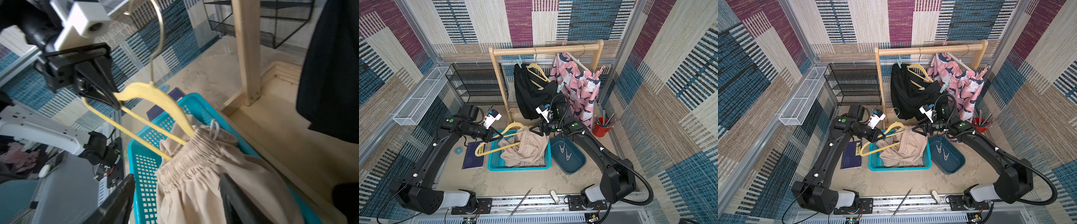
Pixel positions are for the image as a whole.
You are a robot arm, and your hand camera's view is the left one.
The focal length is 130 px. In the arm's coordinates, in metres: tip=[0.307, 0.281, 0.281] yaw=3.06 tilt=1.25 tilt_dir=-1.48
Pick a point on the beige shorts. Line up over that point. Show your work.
Beige shorts: at (204, 174)
Where the gripper would land: (231, 217)
Error right in the picture ≈ 0.001 m
Error up in the picture ≈ 0.025 m
Picture right, in the arm's axes = (cos(yaw), sin(yaw)) = (cos(3.06), sin(3.06)) = (-0.997, 0.082)
Picture up, in the arm's axes = (-sin(yaw), cos(yaw)) = (-0.082, -0.997)
Move = error right * picture right + error up * picture up = 0.001 * (-0.997, 0.082) + 0.025 * (-0.082, -0.997) = (-0.003, -0.025) m
Target = tip + move = (0.307, 0.281) + (-0.003, -0.025) = (0.304, 0.256) m
Distance to move = sqrt((-0.003)^2 + (-0.025)^2) = 0.025 m
Lined up to begin with (within 0.02 m)? 0.025 >= 0.02, so no
